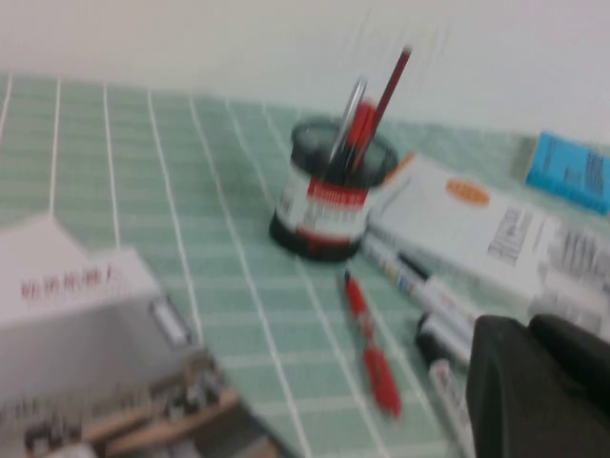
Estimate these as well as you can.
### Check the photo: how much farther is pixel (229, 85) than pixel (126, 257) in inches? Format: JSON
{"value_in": 10.9}

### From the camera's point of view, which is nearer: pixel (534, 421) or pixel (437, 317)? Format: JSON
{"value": "pixel (534, 421)"}

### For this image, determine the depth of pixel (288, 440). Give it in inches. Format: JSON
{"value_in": 13.7}

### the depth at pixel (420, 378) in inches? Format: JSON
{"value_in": 16.6}

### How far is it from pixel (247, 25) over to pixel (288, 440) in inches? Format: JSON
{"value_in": 19.9}

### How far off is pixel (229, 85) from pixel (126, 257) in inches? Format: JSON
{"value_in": 13.8}

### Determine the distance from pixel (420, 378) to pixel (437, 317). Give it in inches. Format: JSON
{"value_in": 2.5}

